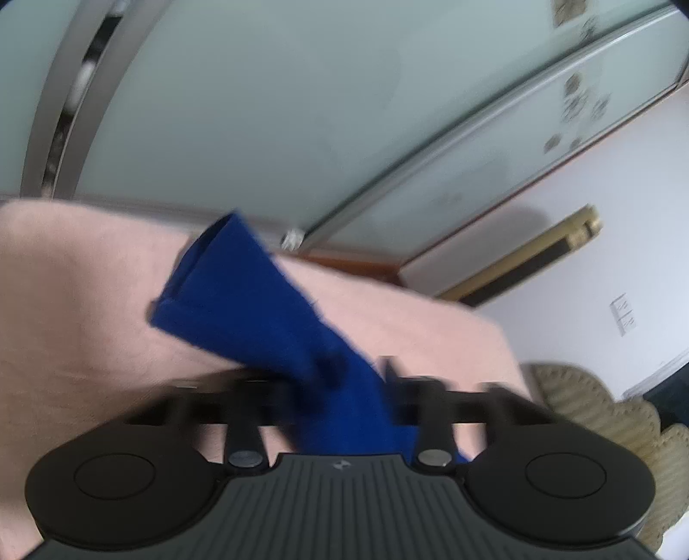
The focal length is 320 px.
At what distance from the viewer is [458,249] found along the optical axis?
4.937 feet

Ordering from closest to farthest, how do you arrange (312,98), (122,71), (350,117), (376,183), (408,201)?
(122,71)
(312,98)
(350,117)
(376,183)
(408,201)

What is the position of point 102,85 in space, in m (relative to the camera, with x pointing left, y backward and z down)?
(0.322, -0.280, -0.272)

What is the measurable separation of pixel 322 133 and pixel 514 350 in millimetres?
1298

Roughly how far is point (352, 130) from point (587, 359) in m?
1.423

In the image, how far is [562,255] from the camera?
3.406ft

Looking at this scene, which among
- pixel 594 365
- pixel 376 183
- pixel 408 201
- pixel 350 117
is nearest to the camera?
pixel 350 117

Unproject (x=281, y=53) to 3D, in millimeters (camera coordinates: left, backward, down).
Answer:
(91, -393, -355)

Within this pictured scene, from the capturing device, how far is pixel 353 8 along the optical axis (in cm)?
34.7

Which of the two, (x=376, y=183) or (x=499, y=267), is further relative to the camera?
(x=499, y=267)

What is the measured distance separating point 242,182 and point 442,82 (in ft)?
1.603

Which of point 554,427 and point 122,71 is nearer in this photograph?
point 554,427

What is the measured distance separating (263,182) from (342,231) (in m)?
0.366

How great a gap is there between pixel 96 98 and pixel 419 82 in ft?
1.896

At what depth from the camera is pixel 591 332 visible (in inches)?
45.63

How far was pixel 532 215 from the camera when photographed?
130.3 centimetres

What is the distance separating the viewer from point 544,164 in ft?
3.806

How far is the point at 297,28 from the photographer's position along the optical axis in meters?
0.357

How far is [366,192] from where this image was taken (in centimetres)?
85.3

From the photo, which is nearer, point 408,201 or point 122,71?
point 122,71

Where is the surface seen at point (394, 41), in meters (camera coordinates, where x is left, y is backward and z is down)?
(-0.090, -0.427, -0.416)

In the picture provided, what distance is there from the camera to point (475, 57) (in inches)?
19.68

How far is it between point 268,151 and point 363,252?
72.3 centimetres
